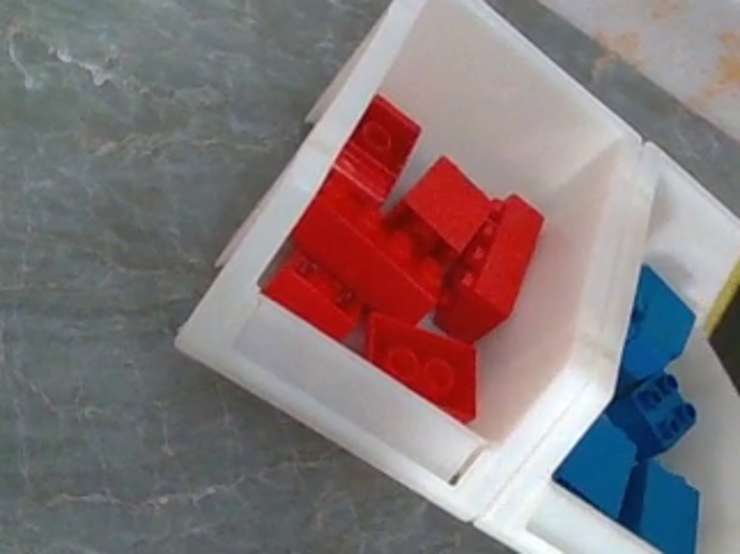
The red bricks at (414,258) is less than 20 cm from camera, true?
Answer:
No.
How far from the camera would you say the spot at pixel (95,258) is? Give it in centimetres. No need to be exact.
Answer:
Approximately 32 cm.
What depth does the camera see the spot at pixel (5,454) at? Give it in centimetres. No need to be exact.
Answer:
Approximately 28 cm.
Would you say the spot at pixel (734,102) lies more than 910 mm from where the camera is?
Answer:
No.
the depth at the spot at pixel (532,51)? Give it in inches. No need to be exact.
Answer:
Approximately 15 in.
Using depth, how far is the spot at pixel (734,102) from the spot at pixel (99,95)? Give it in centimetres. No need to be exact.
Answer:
Approximately 45 cm.
